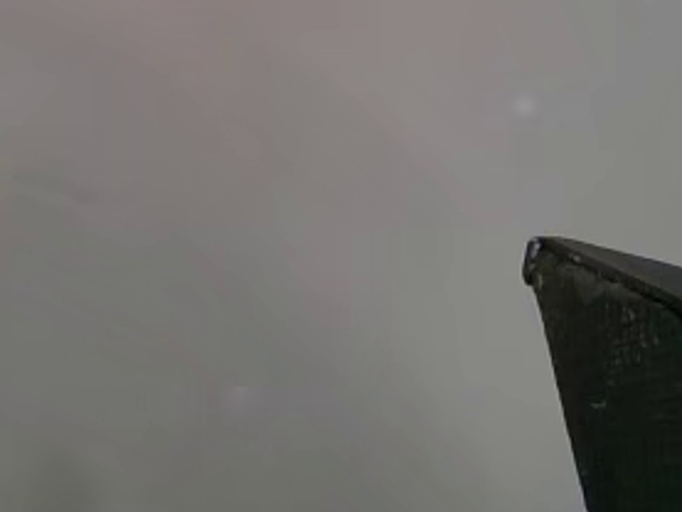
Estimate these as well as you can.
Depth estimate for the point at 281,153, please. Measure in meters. I'd estimate 0.176 m.
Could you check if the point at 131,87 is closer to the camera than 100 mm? no
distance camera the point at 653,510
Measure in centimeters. The depth is 8.4 cm.
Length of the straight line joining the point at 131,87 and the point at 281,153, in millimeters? Roughly 30 mm.
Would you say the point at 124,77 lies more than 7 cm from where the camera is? yes
